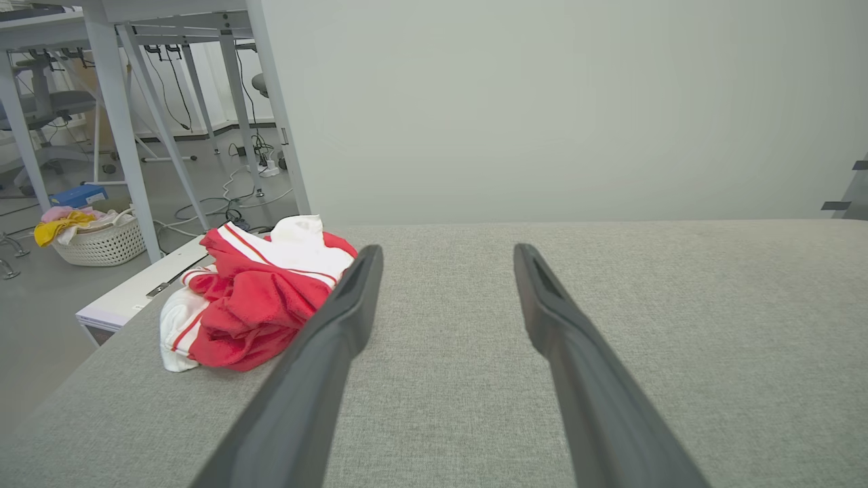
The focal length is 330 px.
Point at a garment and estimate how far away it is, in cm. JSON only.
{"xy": [266, 283], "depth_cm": 26.1}
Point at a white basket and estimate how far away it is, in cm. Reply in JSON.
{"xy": [104, 246], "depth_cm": 101.9}
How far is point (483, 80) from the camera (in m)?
0.595
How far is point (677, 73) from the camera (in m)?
0.566
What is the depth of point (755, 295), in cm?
31.0
